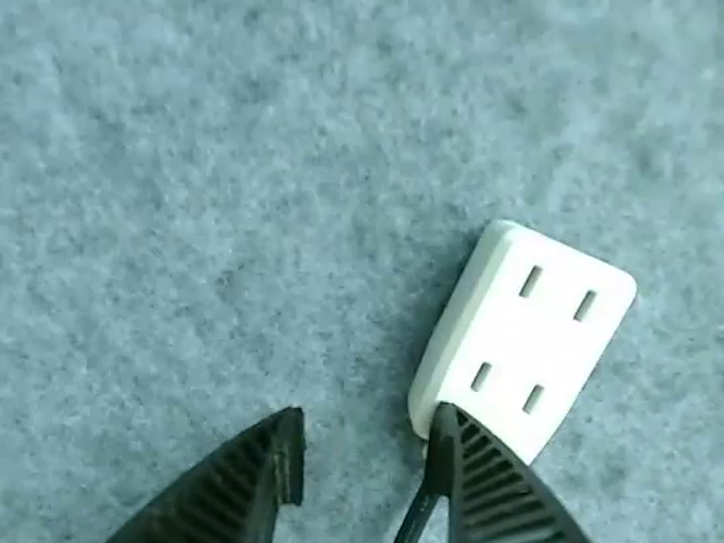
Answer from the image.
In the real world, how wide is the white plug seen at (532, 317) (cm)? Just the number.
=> 3.2
